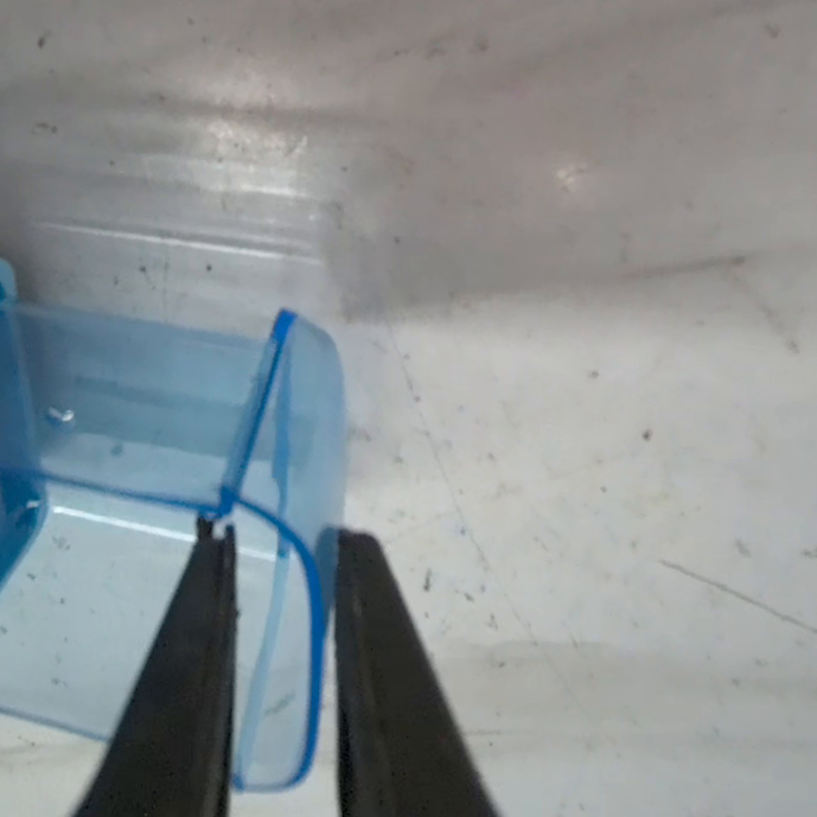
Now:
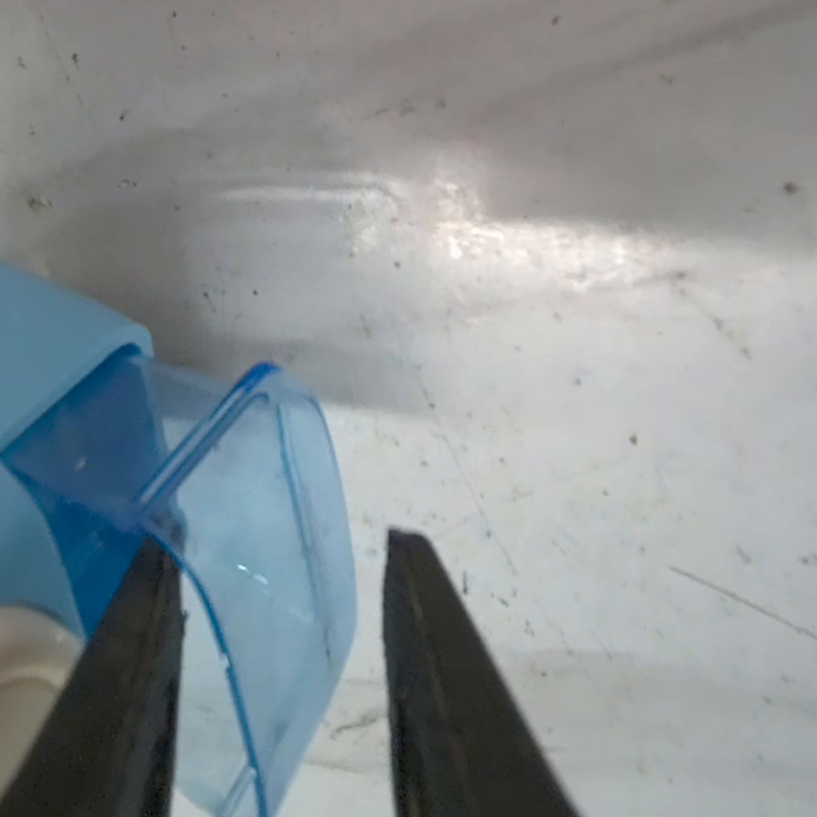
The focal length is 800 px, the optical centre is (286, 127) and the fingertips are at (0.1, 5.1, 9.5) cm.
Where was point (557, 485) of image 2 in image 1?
[551, 481]
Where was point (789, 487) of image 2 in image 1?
[806, 483]
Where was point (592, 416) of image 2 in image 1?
[603, 411]
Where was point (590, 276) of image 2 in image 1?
[631, 258]
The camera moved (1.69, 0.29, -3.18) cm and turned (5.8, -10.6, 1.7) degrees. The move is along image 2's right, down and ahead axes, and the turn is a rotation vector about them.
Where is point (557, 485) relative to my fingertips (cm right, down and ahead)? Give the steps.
Match in image 1: (551, 481)
Lens distortion: small
Without the rotation = (551, 481) rotated by (-5.8, 10.6, -1.7) degrees = (763, 609)
Disparity in x = 763 − 557 = 206 px
Pixels from centre = 763 − 286 = 477 px
Depth = (focal length × move right − pixels from centre × move ahead) / disparity = (800 × 1.69 − 477 × (-3.18)) / 206 = (1352 − (-1516.86)) / 206 = 2868.86 / 206 = 13.9 cm
Right of the camera ≈ 4.7 cm
Down from the camera ≈ 5.8 cm
From the fingertips = (right, down, depth) − fingertips = (4.7, 5.8, 13.9) − (0.1, 5.1, 9.5) = (4.6, 0.7, 4.4) cm
If I closed now, would that point be between the fingertips? no
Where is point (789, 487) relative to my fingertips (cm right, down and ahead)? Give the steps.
Match in image 1: (806, 483)
Lens distortion: small
Without the rotation = (806, 483) rotated by (-5.8, 10.6, -1.7) degrees = (1105, 633)
Disparity in x = 1105 − 789 = 316 px
Pixels from centre = 1105 − 286 = 819 px
Depth = (focal length × move right − pixels from centre × move ahead) / disparity = (800 × 1.69 − 819 × (-3.18)) / 316 = (1352 − (-2604.42)) / 316 = 3956.42 / 316 = 12.5 cm
Right of the camera ≈ 7.9 cm
Down from the camera ≈ 5.3 cm
From the fingertips = (right, down, depth) − fingertips = (7.9, 5.3, 12.5) − (0.1, 5.1, 9.5) = (7.8, 0.2, 3.0) cm
If I closed now, would that point be between the fingertips? no
